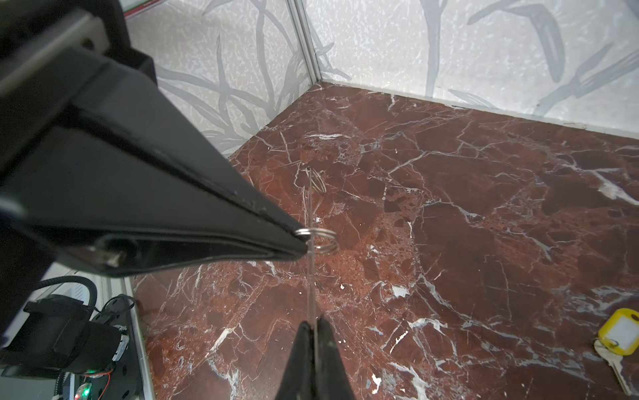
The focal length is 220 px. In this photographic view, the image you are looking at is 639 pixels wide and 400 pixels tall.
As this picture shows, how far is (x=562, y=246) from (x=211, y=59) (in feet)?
2.470

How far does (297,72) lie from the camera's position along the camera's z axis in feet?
2.446

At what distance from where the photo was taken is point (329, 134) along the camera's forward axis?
1.807 feet

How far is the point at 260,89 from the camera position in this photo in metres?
0.693

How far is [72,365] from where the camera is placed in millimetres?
317

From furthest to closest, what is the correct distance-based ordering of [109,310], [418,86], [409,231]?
[418,86], [109,310], [409,231]

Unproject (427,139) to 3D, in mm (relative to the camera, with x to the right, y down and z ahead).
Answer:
(228, -114, 440)

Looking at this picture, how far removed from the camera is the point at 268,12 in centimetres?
61.7

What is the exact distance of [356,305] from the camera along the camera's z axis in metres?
0.308

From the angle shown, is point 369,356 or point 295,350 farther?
point 369,356

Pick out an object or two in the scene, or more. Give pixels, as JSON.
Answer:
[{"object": "small key", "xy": [613, 363]}]

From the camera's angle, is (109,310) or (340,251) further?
(109,310)

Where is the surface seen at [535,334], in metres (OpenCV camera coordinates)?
(0.236, 0.130, 0.235)

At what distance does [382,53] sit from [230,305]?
0.620 m

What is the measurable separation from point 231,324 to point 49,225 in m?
0.358

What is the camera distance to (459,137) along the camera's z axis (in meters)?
0.416

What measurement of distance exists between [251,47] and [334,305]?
0.654 meters

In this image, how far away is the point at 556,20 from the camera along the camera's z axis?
33.0cm
